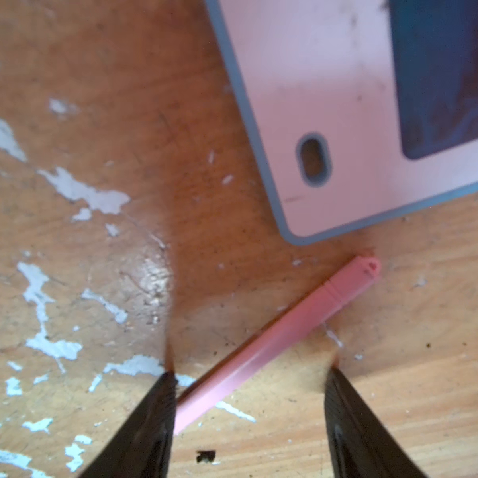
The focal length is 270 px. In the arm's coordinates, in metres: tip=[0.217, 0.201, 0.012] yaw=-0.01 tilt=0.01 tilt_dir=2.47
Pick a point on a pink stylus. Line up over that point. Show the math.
Pink stylus: pixel (275, 339)
Going straight down, the gripper lands at: (255, 386)
Offset right in the picture ≈ 0.007 m
Offset up in the picture ≈ 0.022 m
Picture right, in the arm's axes = (cos(yaw), sin(yaw)) = (cos(-0.01), sin(-0.01)) = (1.000, -0.010)
Picture up, in the arm's axes = (-sin(yaw), cos(yaw)) = (0.010, 1.000)
Move = offset right × picture right + offset up × picture up = 0.007 × (1.000, -0.010) + 0.022 × (0.010, 1.000) = (0.007, 0.022) m
New position = tip + move = (0.217, 0.201) + (0.007, 0.022) = (0.224, 0.223) m
Distance to move = √(0.007² + 0.022²) = 0.023 m
Lined up before the move (within 0.02 m)? 0.023 ≥ 0.02, so no
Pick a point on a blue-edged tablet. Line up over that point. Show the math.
Blue-edged tablet: pixel (334, 104)
Going straight down, the gripper lands at: (255, 386)
Offset right in the picture ≈ 0.015 m
Offset up in the picture ≈ 0.086 m
Picture right, in the arm's axes = (cos(yaw), sin(yaw)) = (cos(-0.01), sin(-0.01)) = (1.000, -0.010)
Picture up, in the arm's axes = (-sin(yaw), cos(yaw)) = (0.010, 1.000)
Move = offset right × picture right + offset up × picture up = 0.015 × (1.000, -0.010) + 0.086 × (0.010, 1.000) = (0.016, 0.086) m
New position = tip + move = (0.217, 0.201) + (0.016, 0.086) = (0.233, 0.287) m
Distance to move = √(0.016² + 0.086²) = 0.087 m
Lined up before the move (within 0.02 m)? 0.087 ≥ 0.02, so no
